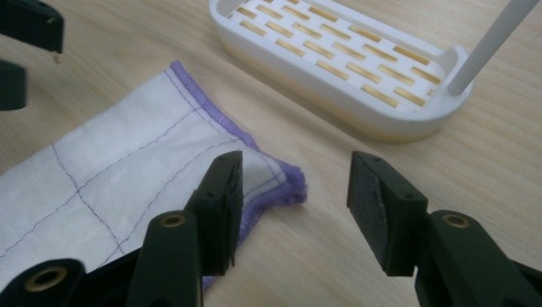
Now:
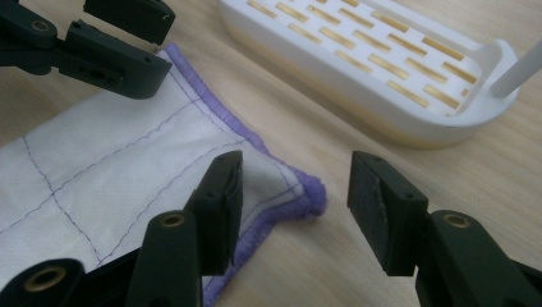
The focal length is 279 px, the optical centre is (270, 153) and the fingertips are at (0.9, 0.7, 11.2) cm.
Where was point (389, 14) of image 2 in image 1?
[364, 27]
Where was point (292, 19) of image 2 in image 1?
[279, 35]
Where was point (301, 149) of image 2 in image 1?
[288, 146]
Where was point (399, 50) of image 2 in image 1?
[373, 58]
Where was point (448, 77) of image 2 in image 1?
[415, 79]
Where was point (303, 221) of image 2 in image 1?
[289, 206]
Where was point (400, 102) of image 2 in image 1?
[373, 104]
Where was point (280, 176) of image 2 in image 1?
[266, 165]
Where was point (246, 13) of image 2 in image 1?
[238, 33]
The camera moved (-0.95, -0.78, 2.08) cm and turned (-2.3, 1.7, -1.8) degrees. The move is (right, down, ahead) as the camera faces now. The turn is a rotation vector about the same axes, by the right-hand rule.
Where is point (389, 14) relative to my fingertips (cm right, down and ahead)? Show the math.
In image 1: (364, 27)
Lens distortion: small
With the camera's turn undone = (364, 27) rotated by (2.3, -1.7, 1.8) degrees = (361, 18)
Disparity in x = 361 - 389 = -28 px
Pixels from centre = 361 - 270 = 91 px
Depth = (focal length · move right - pixels from centre · move ahead) / disparity = (279 · (-0.95) - 91 · 2.08) / (-28) = (-265.05 - 189.28) / (-28) = -454.33 / (-28) = 16.2 cm
Right of the camera = (x - centre x) · depth / focal length = (389 - 270) · 16.2 / 279 = 6.9 cm
Down from the camera = (y - centre y) · depth / focal length = (14 - 153) · 16.2 / 279 = -8.1 cm
From the fingertips = (right, down, depth) - fingertips = (6.9, -8.1, 16.2) - (0.9, 0.7, 11.2) = (6.0, -8.8, 5.0) cm
Between the fingers? no
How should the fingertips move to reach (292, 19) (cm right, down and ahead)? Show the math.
In image 1: (279, 35)
Lens distortion: small
With the camera's turn undone = (279, 35) rotated by (2.3, -1.7, 1.8) degrees = (275, 22)
Disparity in x = 275 - 292 = -17 px
Pixels from centre = 275 - 270 = 5 px
Depth = (focal length · move right - pixels from centre · move ahead) / disparity = (279 · (-0.95) - 5 · 2.08) / (-17) = (-265.05 - 10.4) / (-17) = -275.45 / (-17) = 16.2 cm
Right of the camera = (x - centre x) · depth / focal length = (292 - 270) · 16.2 / 279 = 1.3 cm
Down from the camera = (y - centre y) · depth / focal length = (19 - 153) · 16.2 / 279 = -7.8 cm
From the fingertips = (right, down, depth) - fingertips = (1.3, -7.8, 16.2) - (0.9, 0.7, 11.2) = (0.4, -8.5, 5.0) cm
Between the fingers? no
